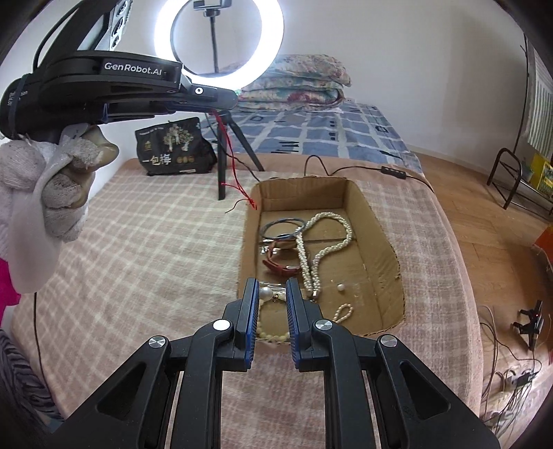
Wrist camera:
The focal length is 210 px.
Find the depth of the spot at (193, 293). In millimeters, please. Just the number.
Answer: 274
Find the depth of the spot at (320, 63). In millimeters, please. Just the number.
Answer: 758
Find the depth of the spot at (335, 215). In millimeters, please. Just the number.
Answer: 346
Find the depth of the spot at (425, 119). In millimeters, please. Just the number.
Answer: 1124
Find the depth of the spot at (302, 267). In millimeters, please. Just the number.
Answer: 264
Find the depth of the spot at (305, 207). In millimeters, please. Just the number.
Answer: 377
